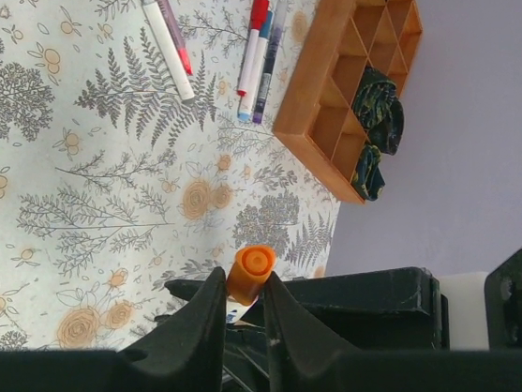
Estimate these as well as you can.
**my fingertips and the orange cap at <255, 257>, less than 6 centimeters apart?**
Yes

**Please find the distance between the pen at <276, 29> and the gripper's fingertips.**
~0.409 meters

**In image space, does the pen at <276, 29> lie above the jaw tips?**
Yes

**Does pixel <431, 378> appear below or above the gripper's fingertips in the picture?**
Below

